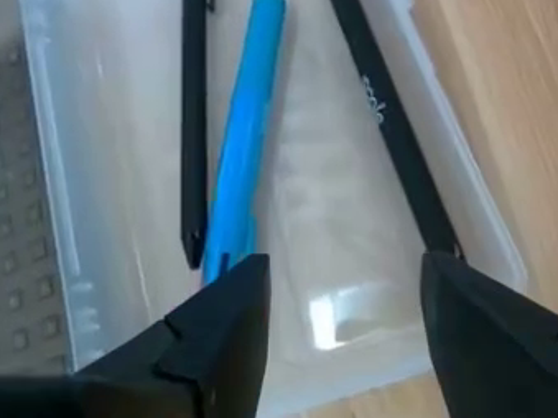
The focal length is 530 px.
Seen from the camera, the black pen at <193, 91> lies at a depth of 203 mm.
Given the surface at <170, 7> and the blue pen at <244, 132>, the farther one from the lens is the surface at <170, 7>.
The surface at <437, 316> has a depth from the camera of 95 mm.
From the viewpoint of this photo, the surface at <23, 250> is 237 mm away.
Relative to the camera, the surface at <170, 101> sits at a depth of 219 mm.
